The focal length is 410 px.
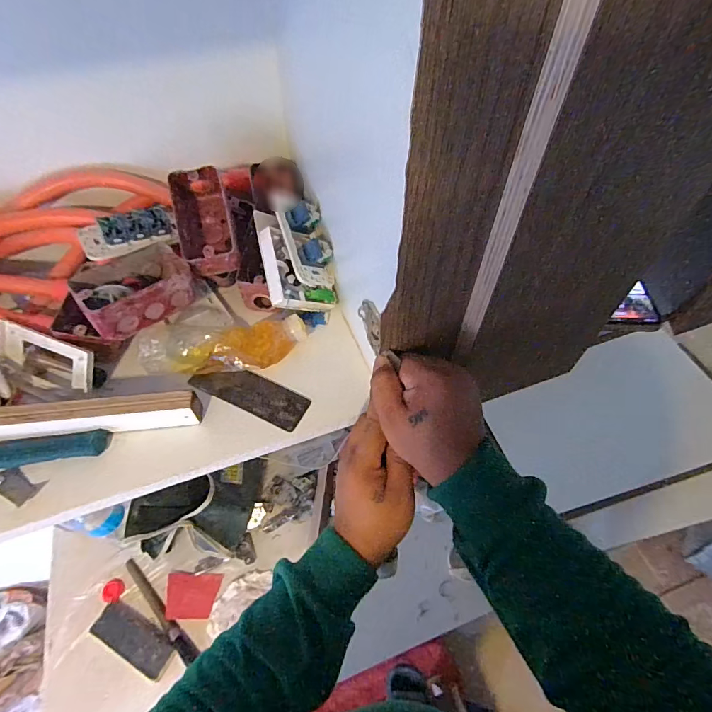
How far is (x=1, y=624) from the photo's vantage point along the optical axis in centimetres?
133.9

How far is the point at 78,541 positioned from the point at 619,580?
40.32 inches

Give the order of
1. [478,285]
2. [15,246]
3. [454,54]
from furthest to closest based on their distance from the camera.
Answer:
[15,246], [478,285], [454,54]

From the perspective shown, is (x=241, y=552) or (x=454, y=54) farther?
(x=241, y=552)

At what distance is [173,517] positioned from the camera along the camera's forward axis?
0.823 m

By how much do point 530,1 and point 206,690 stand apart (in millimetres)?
452

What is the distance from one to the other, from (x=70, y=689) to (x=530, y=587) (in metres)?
0.931

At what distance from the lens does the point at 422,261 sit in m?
0.273

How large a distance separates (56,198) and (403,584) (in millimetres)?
898

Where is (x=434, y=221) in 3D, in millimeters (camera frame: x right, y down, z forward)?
(48, -83, 249)

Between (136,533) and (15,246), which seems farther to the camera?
(136,533)

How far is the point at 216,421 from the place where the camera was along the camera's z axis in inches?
16.92

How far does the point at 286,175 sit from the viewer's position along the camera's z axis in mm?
492

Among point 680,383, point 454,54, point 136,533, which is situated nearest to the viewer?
point 454,54

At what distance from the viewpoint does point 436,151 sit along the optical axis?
0.695 ft

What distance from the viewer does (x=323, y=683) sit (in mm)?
329

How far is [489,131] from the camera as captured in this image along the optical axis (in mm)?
212

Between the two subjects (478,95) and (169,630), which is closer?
(478,95)

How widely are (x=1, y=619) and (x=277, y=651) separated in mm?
1631

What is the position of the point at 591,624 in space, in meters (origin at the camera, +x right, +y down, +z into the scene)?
(0.170, 0.194, 0.292)

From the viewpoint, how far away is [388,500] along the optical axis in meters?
0.335

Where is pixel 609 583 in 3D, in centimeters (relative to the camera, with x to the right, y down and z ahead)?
(18.6, 16.7, 29.7)

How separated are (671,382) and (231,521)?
50.28 inches
